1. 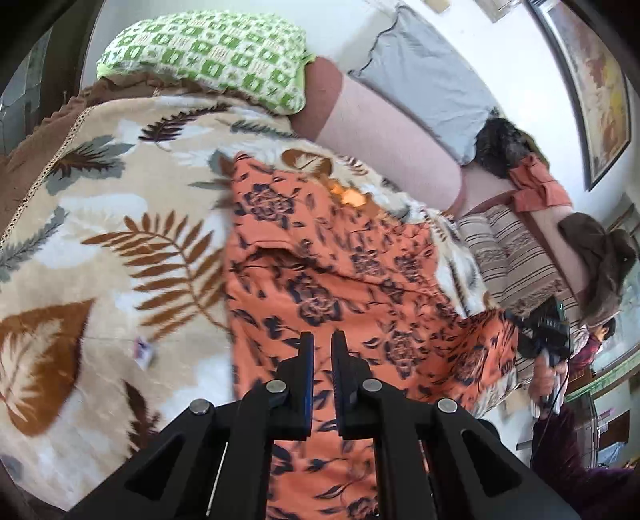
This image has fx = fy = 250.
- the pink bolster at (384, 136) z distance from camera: 627 millimetres
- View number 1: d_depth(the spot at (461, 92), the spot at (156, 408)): 467 millimetres
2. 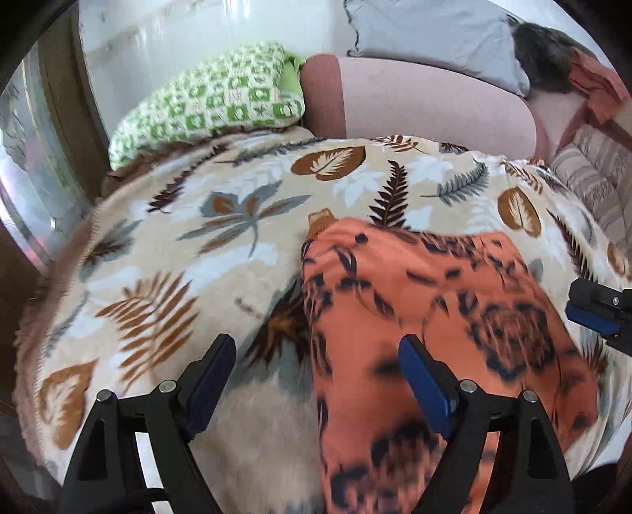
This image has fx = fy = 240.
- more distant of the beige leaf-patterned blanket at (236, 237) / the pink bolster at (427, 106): the pink bolster
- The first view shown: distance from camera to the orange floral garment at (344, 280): 342 millimetres
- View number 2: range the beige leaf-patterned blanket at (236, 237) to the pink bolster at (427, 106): 538 millimetres
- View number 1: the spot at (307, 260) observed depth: 293 millimetres
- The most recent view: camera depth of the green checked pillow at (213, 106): 384 millimetres
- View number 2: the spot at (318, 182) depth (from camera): 358 millimetres
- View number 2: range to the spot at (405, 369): 98 millimetres
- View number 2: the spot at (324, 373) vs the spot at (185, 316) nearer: the spot at (324, 373)
